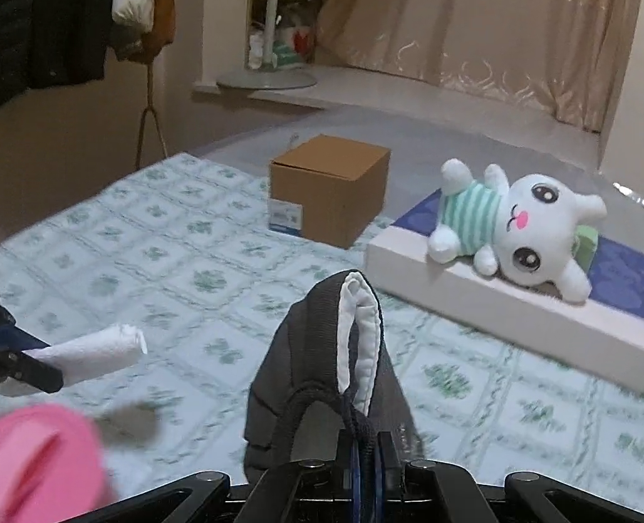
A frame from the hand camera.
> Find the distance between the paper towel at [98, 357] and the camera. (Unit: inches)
About 11.2 inches
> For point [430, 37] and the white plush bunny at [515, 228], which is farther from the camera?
Point [430, 37]
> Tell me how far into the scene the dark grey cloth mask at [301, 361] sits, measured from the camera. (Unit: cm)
About 14.4 centimetres
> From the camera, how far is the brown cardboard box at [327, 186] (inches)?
About 23.7 inches
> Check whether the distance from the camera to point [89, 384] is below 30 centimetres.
Nope
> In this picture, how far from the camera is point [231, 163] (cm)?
About 88.0 centimetres
